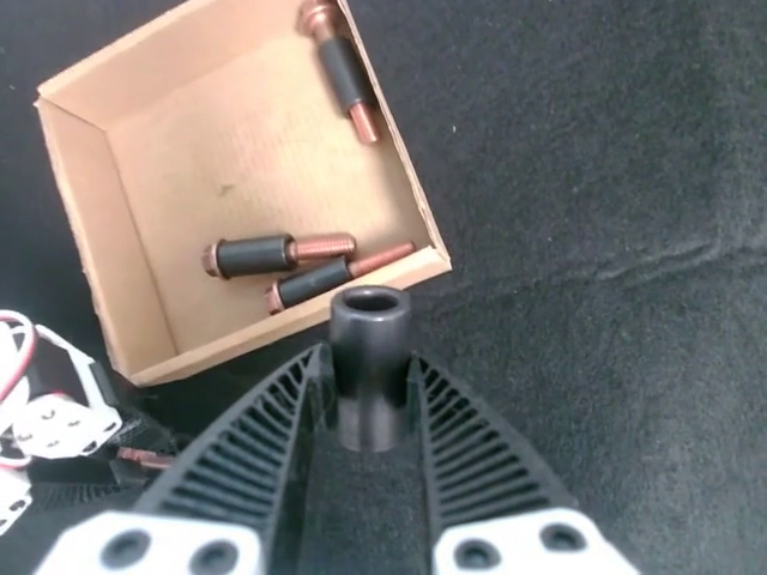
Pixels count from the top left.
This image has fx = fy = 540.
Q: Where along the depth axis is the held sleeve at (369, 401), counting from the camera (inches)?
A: 5.0 in.
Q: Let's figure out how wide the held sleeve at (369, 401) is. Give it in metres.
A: 0.017 m.
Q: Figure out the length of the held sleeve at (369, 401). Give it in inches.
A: 1.6 in.
